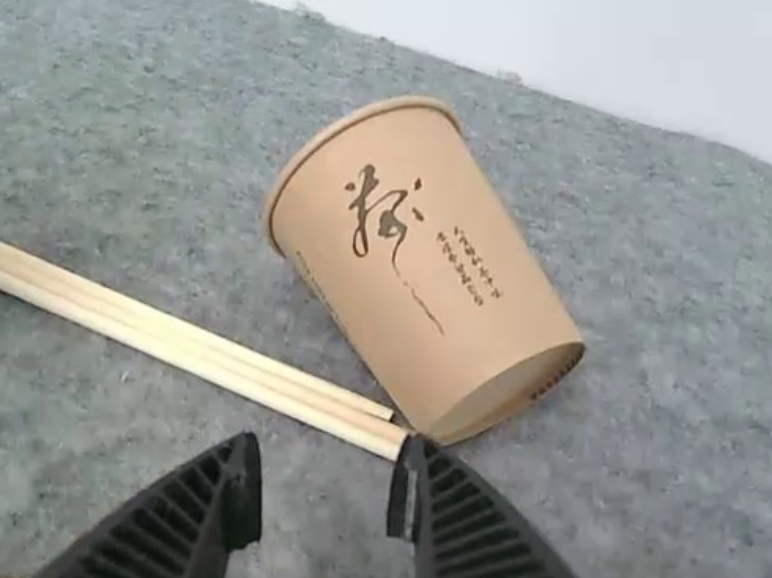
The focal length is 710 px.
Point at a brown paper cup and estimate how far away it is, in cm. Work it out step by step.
Pixel: (383, 211)
Edge pixels: (331, 125), (502, 419)
Size in the image = √((502 - 331)² + (419 - 125)²) = 340 px
Physical size ≈ 10.2 cm
Distance from the camera = focal length × physical size / size in the image = 710 × 10.2 / 340 = 21.3 cm
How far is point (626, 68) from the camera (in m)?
0.380
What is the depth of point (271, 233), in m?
0.228
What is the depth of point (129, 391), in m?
0.212
